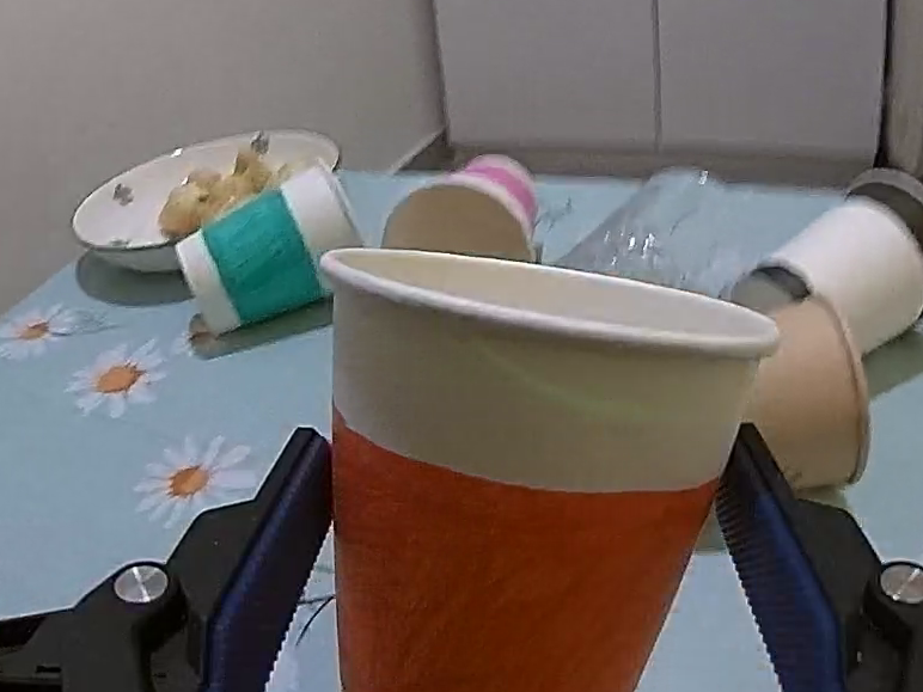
Suppose the brown cup near (815, 411) gets packed so it sits right over the teal cup near (266, 262). In the photo, does the brown cup near (815, 411) move right or left?
1) right 2) left
2) left
Does the teal cup near (266, 262) fall short of being as far from the camera as the brown cup near (815, 411)?
1) yes 2) no
2) no
Calling sorted(objects, key=lambda o: o.y) on pixel coordinates with y pointing down, which is first, the white cup near (869, 262) or the orange-and-white paper cup near (529, 543)?
1) the orange-and-white paper cup 2) the white cup
2) the white cup
If the wrist camera were aimed at the brown cup near (815, 411), which way should it pan to aim at the teal cup near (266, 262), right or left?
1) right 2) left
2) left
With two side-by-side cameras at this spot, which would have the smaller pixel offset between views: the orange-and-white paper cup near (529, 543) or the white cup near (869, 262)?
1) the orange-and-white paper cup 2) the white cup
2) the white cup
If this photo were mirrored left to right, would the white cup near (869, 262) end up on the left half?
1) yes 2) no
1) yes
